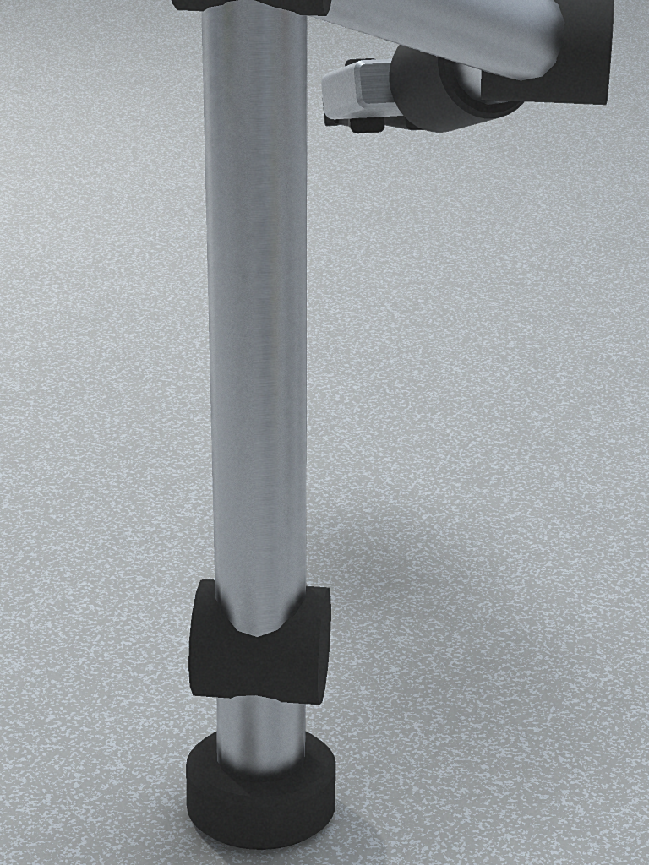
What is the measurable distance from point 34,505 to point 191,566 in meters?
0.156

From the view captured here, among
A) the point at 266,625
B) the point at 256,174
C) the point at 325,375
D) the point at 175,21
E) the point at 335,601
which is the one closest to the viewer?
the point at 256,174

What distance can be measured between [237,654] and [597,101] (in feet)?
1.197

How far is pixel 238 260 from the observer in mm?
986

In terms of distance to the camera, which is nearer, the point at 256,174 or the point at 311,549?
the point at 256,174

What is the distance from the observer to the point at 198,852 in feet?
3.688

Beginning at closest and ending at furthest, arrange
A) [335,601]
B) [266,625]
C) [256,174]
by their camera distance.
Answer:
[256,174] → [266,625] → [335,601]

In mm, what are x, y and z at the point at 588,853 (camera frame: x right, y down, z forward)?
(147, 234, 1129)

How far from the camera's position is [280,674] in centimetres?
108.8

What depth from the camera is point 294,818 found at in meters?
1.120

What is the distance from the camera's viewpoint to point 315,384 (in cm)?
174.9

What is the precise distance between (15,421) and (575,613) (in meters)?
0.527

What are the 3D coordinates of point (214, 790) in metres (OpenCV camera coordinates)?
(-0.061, 0.197, 1.121)

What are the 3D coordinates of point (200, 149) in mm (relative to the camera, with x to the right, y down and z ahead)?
(-147, -337, 2417)

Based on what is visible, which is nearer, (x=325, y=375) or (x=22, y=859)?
(x=22, y=859)

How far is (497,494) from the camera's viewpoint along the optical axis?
1.552 metres

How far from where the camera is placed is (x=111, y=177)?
230.4cm

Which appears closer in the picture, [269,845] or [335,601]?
[269,845]

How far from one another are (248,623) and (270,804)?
4.17 inches

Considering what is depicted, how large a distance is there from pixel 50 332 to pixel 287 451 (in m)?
0.852

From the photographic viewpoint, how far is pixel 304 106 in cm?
96.5

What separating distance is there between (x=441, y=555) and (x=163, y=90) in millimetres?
1357

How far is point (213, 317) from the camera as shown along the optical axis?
3.325 ft
